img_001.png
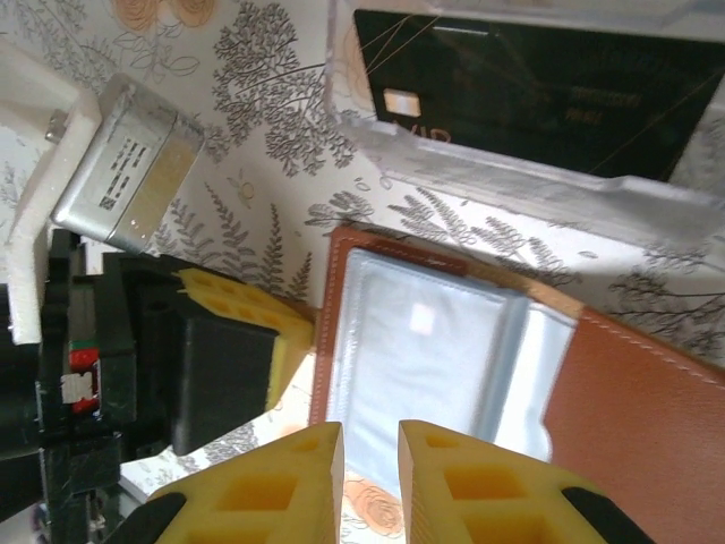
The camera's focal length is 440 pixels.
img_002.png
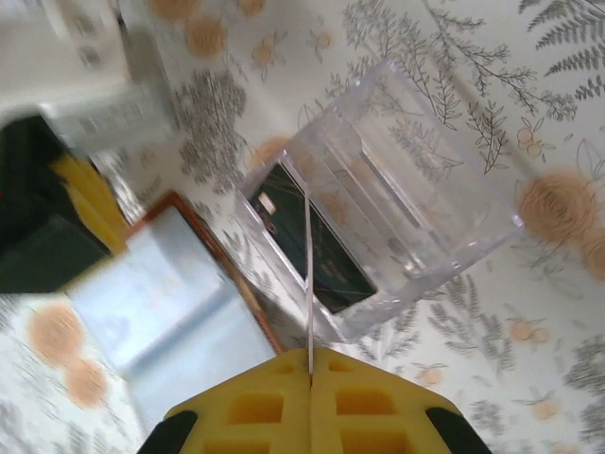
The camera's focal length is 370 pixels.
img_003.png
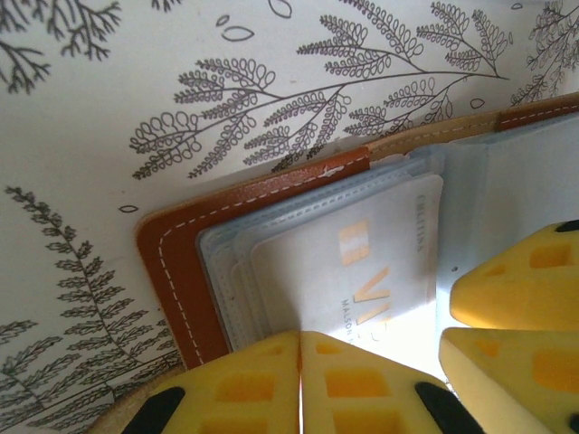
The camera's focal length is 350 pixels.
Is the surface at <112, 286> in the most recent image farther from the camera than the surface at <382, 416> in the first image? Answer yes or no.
no
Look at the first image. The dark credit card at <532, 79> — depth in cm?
about 10.3 centimeters
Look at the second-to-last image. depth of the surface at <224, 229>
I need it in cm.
about 24.5 centimeters
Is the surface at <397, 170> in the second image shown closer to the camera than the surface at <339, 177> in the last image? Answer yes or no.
no
